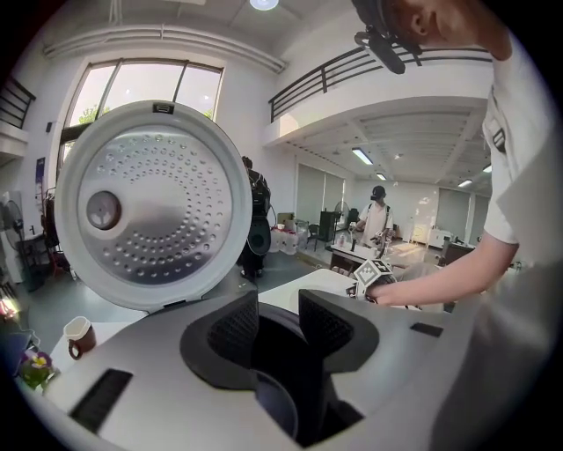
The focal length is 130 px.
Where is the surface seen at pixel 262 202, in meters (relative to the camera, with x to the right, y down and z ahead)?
(-0.177, -0.274, 1.542)

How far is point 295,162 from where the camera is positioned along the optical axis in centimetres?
351.8

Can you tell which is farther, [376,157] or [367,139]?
[376,157]

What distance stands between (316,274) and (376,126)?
108.09 inches

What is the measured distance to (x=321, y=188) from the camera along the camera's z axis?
445.9 cm

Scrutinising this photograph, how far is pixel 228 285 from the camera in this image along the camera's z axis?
5.264ft

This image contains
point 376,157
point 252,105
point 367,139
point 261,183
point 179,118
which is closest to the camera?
point 179,118

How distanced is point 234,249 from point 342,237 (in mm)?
1779

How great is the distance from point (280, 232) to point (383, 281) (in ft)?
8.140

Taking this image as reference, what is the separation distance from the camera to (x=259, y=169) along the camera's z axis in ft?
9.642

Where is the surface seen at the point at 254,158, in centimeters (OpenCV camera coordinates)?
(-52.3, -152.0, 282.2)

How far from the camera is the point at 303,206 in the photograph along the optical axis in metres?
4.052

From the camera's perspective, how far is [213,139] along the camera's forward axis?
0.151 meters

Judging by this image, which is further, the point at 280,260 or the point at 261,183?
the point at 280,260

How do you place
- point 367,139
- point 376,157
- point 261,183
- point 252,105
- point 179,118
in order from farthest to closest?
point 376,157 > point 252,105 > point 367,139 > point 261,183 > point 179,118

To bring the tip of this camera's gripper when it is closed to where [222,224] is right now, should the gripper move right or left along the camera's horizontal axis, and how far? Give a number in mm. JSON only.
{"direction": "left", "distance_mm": 91}

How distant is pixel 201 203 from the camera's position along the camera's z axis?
168mm

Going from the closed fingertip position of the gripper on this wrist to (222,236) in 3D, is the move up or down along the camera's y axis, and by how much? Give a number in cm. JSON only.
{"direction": "up", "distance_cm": 3.7}

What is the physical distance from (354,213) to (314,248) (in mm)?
2803

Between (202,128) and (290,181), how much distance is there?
362.4 centimetres

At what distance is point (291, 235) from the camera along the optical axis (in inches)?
109.00

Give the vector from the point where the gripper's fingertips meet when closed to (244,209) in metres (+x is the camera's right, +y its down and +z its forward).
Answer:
(-0.059, -0.078, 0.088)

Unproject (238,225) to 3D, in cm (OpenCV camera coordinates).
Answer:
(-5.9, 0.0, 19.8)

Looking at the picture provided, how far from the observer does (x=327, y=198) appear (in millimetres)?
4727

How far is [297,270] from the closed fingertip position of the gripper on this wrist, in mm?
2195

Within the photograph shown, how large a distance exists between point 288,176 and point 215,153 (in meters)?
3.565

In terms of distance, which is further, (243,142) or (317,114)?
(243,142)
